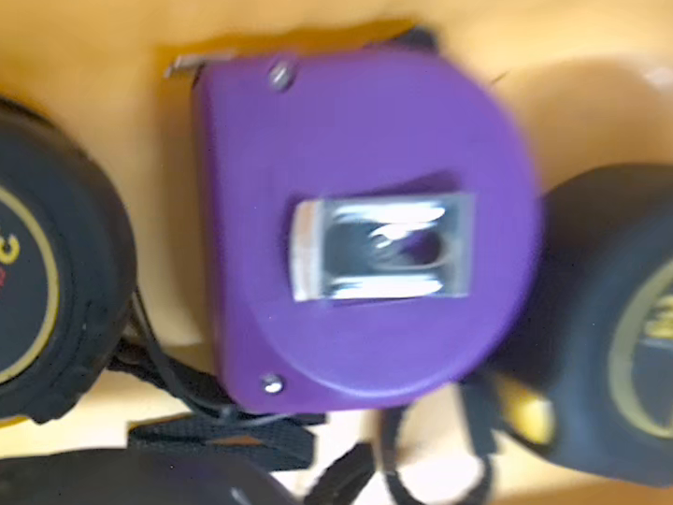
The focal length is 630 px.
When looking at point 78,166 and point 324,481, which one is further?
point 324,481

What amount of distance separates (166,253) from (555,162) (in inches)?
3.69

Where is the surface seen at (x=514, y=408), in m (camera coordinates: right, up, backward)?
(0.035, -0.032, -0.150)

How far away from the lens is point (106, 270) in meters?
0.109

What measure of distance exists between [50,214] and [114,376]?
0.185 ft

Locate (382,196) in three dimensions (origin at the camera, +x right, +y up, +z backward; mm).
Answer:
(7, 10, -132)

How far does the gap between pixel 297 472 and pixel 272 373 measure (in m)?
0.042

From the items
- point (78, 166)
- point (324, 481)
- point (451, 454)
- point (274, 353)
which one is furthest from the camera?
point (451, 454)

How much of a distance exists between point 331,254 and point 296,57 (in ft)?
0.117

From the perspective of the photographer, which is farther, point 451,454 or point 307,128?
point 451,454

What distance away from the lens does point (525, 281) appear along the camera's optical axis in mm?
143

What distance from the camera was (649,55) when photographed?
0.574 feet

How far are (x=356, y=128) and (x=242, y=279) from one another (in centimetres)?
3.4

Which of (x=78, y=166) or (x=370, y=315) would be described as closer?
(x=78, y=166)

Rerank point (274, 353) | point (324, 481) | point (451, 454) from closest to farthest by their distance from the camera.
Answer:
1. point (274, 353)
2. point (324, 481)
3. point (451, 454)

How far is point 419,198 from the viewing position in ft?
0.434

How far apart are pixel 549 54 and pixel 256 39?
71 mm

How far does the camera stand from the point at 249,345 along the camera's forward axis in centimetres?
13.0

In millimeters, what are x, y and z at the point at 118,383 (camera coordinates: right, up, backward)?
(-53, -31, -148)

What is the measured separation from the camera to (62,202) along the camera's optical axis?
10.5 cm

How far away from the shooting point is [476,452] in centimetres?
15.5

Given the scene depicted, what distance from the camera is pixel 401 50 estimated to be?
0.437 ft

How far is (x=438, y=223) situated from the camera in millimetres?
134
